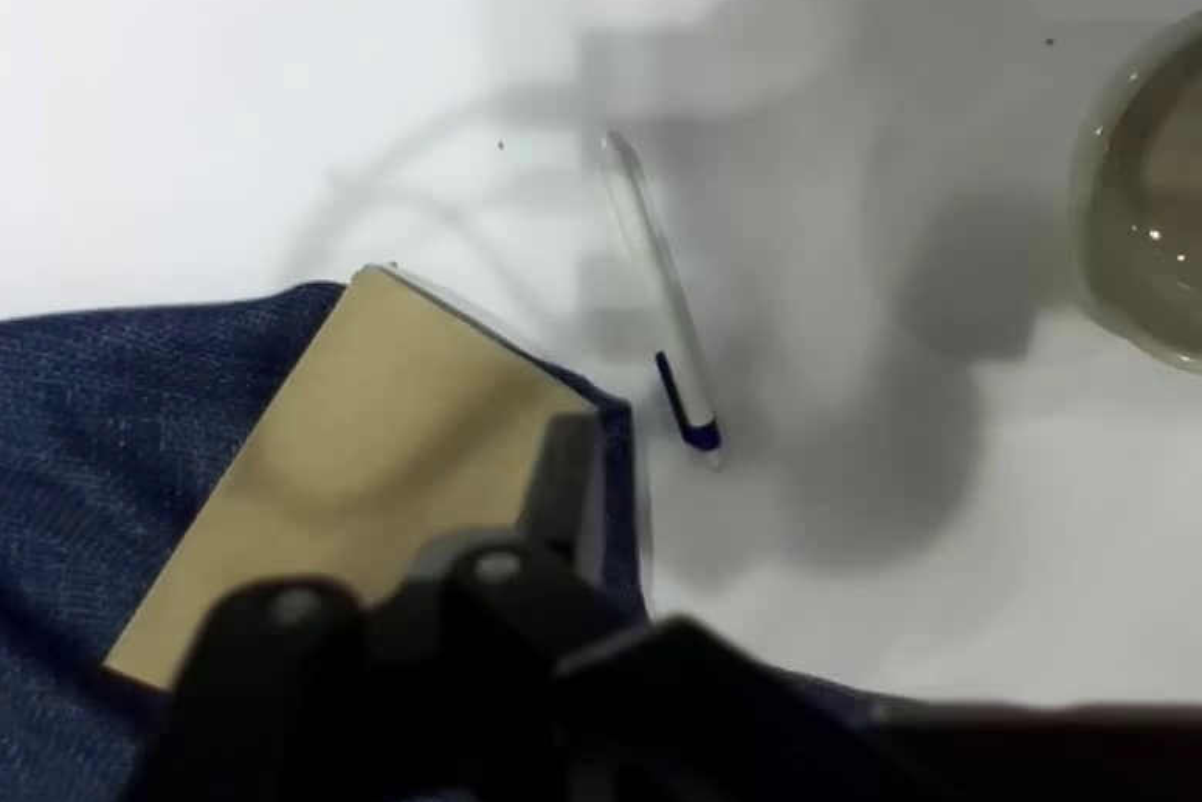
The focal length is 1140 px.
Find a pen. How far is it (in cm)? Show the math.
Position in the image: (676, 360)
Edges: (616, 134), (708, 463)
Span in pixels = sqrt((708 - 616)^2 + (463 - 134)^2) = 342 px
True span: about 13.7 cm
Distance from the camera = focal length * true span / span in pixels = 1140 * 13.7 / 342 = 45.7 cm
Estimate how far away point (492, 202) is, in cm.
42.0
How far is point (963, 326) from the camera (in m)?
0.445
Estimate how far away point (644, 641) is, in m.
0.096
